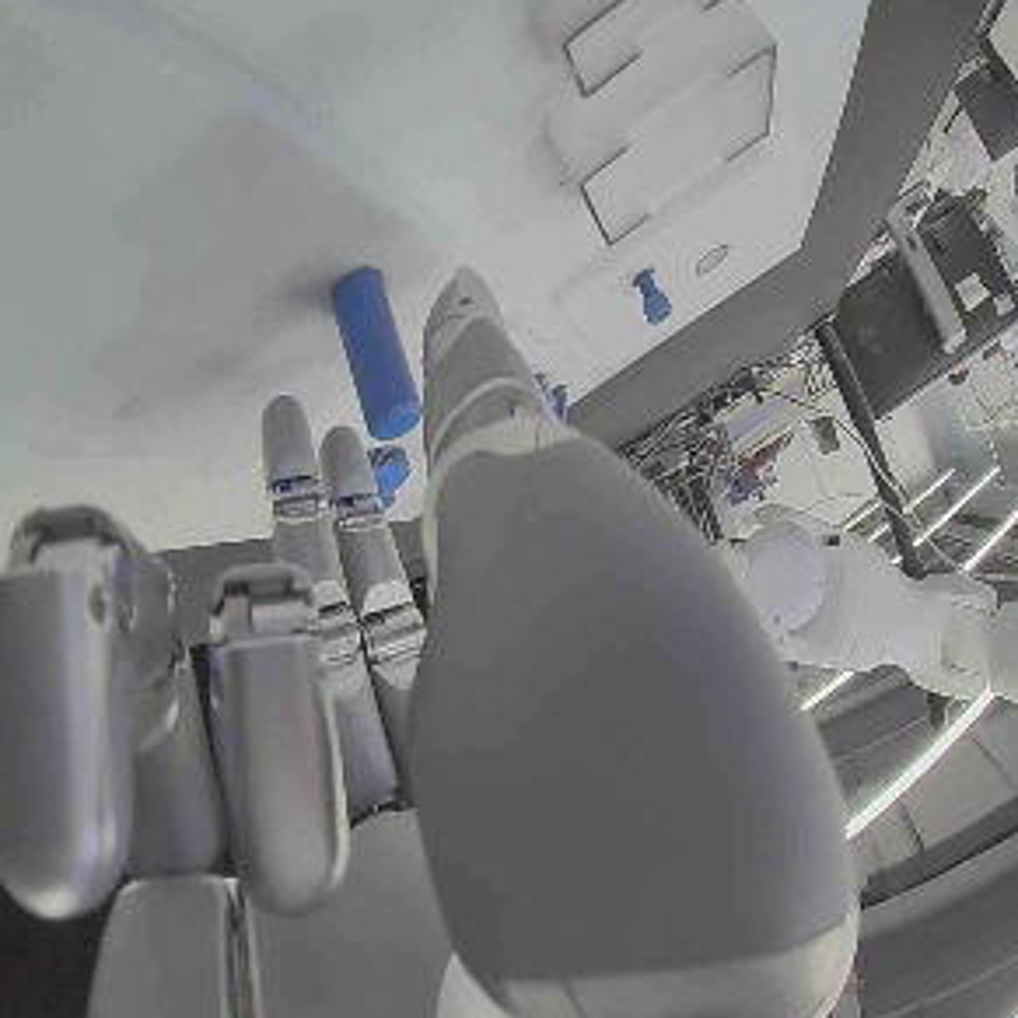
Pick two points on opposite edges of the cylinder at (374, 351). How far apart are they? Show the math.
Physical size ≈ 4.6 cm
Edges: (351, 275), (400, 436)
Apparent size = sqrt((400 - 351)^2 + (436 - 275)^2) = 168 px
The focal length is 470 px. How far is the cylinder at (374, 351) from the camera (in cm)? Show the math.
Distance = focal length * physical size / apparent size = 470 * 4.6 / 168 = 12.9 cm
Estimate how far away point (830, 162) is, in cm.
19.0
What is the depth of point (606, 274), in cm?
20.2
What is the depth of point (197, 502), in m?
0.21
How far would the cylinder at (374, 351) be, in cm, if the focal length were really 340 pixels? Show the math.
Distance = focal length * physical size / apparent size = 340 * 4.6 / 168 = 9.3 cm
